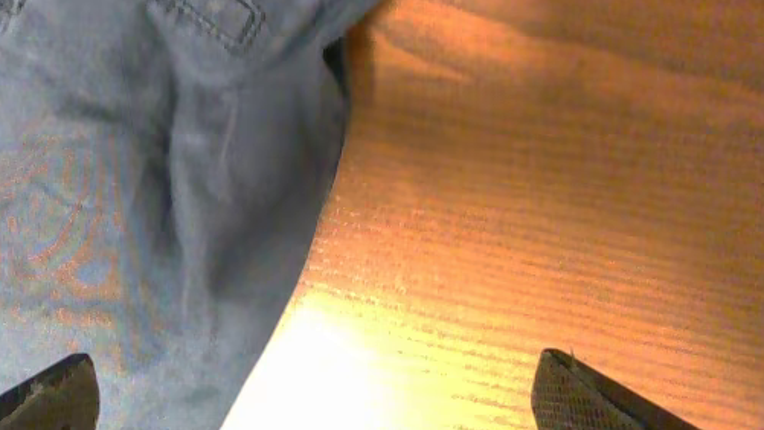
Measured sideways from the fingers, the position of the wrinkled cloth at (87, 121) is 83 mm left.
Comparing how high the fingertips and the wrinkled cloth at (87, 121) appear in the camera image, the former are lower.
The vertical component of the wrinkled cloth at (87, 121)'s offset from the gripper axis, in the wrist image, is 26 mm up.
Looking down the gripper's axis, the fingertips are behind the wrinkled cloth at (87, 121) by 107 mm.
